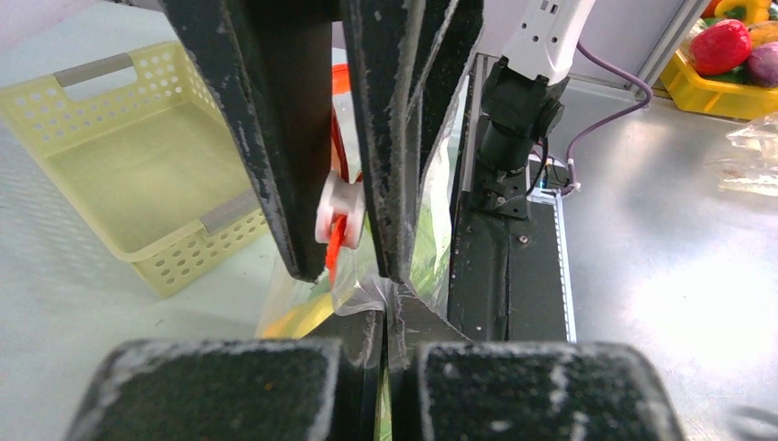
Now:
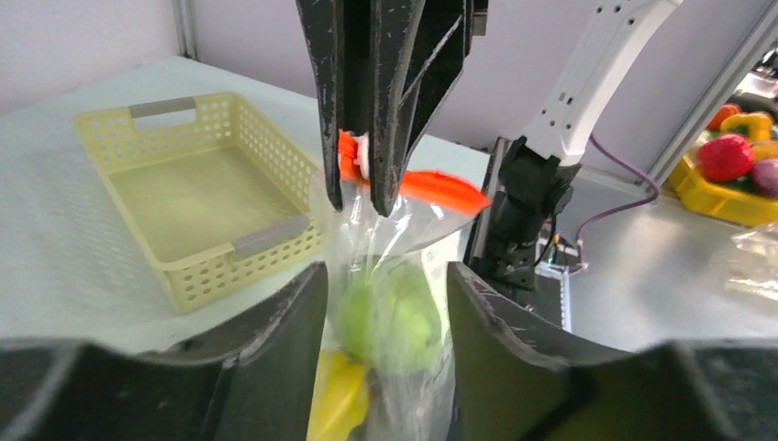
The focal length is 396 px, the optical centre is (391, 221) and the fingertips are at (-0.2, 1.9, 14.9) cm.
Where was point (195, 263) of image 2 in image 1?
[164, 247]
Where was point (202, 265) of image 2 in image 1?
[173, 248]
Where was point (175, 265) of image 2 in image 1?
[142, 253]
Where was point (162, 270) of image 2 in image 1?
[130, 261]
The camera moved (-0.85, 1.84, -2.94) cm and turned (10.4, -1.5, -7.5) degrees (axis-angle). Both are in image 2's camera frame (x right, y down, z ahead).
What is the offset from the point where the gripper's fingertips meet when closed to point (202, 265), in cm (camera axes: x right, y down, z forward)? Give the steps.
In image 1: (173, 248)
Lens distortion: small
With the camera's turn undone = (173, 248) rotated by (-10.4, 1.5, 7.5) degrees = (175, 292)
Parallax in x = 175 - 202 = -27 px
Pixels from centre = 175 - 391 = -216 px
Depth = (focal length * move right - pixels from centre * move ahead) / parallax = (396 * (-0.85) - (-216) * (-2.94)) / (-27) = (-336.6 - 635.04) / (-27) = -971.64 / (-27) = 36.0 cm
Right of the camera ≈ -17.3 cm
Down from the camera ≈ 4.1 cm
From the fingertips = (right, down, depth) - fingertips = (-17.3, 4.1, 36.0) - (-0.2, 1.9, 14.9) = (-17.1, 2.2, 21.1) cm
Between the fingers? no
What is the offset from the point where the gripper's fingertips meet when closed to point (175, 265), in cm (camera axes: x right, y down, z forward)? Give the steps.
In image 1: (142, 253)
Lens distortion: small
With the camera's turn undone = (142, 253) rotated by (-10.4, 1.5, 7.5) degrees = (144, 293)
Parallax in x = 144 - 175 = -31 px
Pixels from centre = 144 - 391 = -247 px
Depth = (focal length * move right - pixels from centre * move ahead) / parallax = (396 * (-0.85) - (-247) * (-2.94)) / (-31) = (-336.6 - 726.18) / (-31) = -1062.78 / (-31) = 34.3 cm
Right of the camera = (x - centre x) * depth / focal length = (175 - 391) * 34.3 / 396 = -18.7 cm
Down from the camera = (y - centre y) * depth / focal length = (265 - 221) * 34.3 / 396 = 3.8 cm
From the fingertips = (right, down, depth) - fingertips = (-18.7, 3.8, 34.3) - (-0.2, 1.9, 14.9) = (-18.5, 1.9, 19.4) cm
Between the fingers? no
